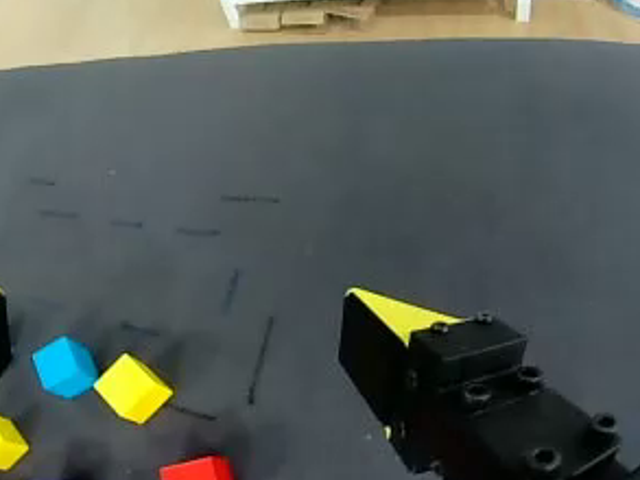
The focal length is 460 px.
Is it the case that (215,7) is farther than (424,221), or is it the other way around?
(215,7)

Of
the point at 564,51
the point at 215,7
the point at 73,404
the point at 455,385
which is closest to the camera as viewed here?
the point at 455,385

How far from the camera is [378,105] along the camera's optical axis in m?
0.368

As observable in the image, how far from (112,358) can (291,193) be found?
17.6cm

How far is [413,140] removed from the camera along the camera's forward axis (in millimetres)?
347

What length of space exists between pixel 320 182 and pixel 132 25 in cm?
187.7

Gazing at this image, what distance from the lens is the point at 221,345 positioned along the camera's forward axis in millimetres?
292

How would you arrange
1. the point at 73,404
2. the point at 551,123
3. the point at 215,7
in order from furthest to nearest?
the point at 215,7, the point at 551,123, the point at 73,404

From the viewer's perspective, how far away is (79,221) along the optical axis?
35.9 cm

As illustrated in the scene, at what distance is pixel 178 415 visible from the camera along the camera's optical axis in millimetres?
270

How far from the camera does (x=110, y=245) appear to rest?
0.343 m

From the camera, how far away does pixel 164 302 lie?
31.2 cm

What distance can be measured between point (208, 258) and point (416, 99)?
0.208m

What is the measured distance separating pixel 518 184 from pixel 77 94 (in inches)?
17.99

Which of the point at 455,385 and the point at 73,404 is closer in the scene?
the point at 455,385

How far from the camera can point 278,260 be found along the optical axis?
316 mm

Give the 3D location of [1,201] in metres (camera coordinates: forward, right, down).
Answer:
(0.386, -0.317, -0.026)

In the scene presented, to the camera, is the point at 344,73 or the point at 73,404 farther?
the point at 344,73

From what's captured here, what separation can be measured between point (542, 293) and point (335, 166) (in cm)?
18.0

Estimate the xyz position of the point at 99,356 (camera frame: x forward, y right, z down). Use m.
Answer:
(0.296, -0.148, 0.090)

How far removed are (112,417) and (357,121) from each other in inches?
11.26

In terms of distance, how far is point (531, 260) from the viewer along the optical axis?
0.284 metres

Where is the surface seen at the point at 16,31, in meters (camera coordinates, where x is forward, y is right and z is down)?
(1.978, -1.674, -1.137)
